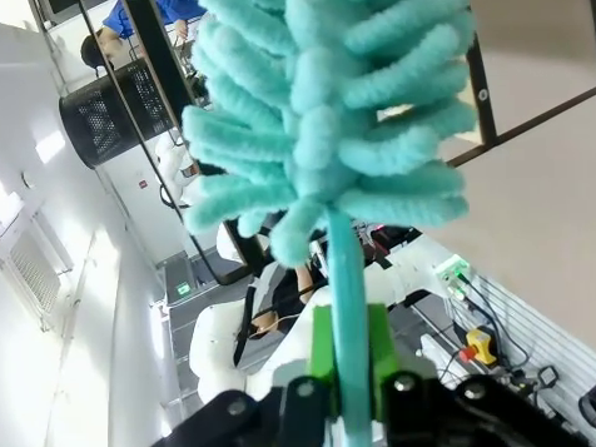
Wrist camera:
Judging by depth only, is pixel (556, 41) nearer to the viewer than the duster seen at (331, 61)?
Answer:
Nope.
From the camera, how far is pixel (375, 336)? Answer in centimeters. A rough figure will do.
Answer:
Around 13 cm.
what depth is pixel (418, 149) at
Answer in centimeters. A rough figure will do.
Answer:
Around 11 cm.
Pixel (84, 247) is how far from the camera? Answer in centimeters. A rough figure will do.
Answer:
Around 395 cm.
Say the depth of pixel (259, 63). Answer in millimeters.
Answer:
Around 112 mm.
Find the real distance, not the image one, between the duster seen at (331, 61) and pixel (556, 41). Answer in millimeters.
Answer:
Around 362 mm.
